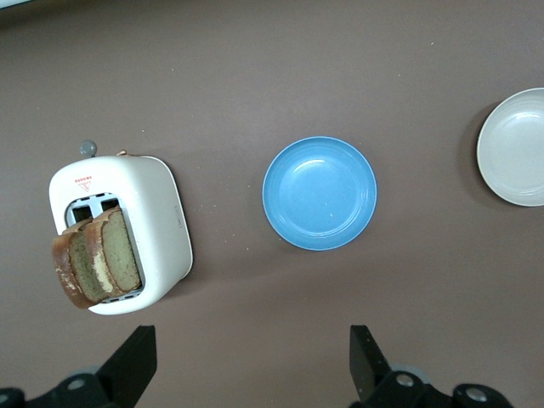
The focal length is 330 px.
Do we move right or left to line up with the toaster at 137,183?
Going by the photo, left.
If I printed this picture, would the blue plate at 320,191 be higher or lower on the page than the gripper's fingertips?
In the picture, the blue plate at 320,191 appears higher than the gripper's fingertips.
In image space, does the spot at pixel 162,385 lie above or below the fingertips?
The spot at pixel 162,385 appears below the fingertips in the frame.
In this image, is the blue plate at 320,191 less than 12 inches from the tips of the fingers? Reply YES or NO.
NO
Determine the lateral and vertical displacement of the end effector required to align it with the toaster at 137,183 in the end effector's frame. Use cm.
It's 18.1 centimeters to the left and 7.0 centimeters up in the gripper's frame.
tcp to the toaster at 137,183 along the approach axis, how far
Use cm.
About 29.7 centimeters, forward only.
